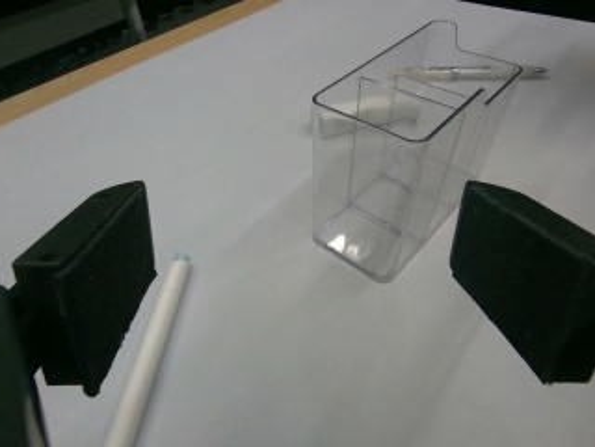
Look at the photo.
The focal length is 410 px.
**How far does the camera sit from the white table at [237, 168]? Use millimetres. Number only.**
325

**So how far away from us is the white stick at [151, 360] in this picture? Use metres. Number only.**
0.20

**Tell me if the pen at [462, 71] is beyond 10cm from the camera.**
Yes

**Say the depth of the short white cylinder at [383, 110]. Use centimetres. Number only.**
24

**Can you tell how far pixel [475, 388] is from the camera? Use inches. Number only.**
8

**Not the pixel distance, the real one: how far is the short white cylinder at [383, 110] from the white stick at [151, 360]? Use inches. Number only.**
7

